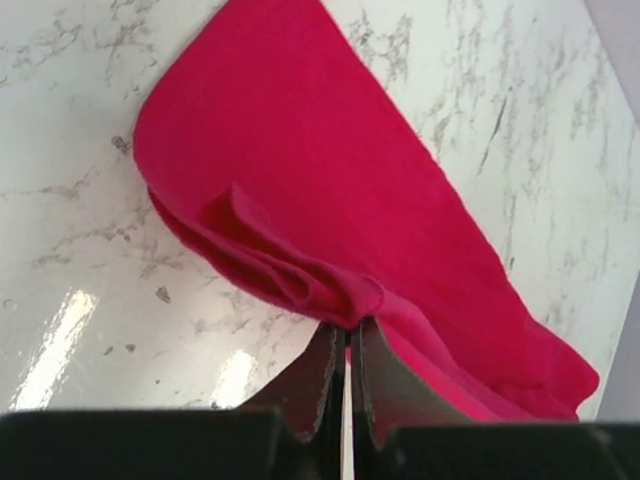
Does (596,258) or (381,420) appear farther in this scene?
(596,258)

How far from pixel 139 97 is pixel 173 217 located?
0.07m

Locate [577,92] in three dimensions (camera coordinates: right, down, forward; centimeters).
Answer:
(30.9, -17.7, 59.7)

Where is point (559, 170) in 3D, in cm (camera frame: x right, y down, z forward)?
(28.3, -8.2, 58.8)

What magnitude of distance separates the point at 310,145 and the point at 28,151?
6.51 inches

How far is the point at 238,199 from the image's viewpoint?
12.31 inches

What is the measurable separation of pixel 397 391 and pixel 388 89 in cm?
33.9

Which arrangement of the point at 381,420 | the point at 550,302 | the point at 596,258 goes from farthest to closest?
the point at 596,258
the point at 550,302
the point at 381,420

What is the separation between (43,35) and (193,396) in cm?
20.8

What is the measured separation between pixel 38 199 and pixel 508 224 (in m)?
0.43

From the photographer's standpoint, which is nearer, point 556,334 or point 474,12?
point 474,12

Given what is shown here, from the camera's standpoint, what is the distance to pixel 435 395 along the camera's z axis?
8.4 centimetres

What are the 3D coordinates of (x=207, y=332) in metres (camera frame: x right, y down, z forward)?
(-0.068, 0.057, 0.317)

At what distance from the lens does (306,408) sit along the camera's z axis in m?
0.08

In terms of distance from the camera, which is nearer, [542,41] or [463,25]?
[463,25]

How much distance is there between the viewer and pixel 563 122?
1.907 ft

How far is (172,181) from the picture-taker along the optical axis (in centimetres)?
29.1

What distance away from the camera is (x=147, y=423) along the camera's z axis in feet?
0.11

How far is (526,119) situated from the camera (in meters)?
0.53

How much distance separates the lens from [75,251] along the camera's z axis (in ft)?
0.87

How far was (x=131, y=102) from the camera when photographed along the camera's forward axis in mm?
274

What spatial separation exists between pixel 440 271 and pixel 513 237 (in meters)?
0.14

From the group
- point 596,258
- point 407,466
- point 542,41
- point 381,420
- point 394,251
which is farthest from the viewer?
point 596,258
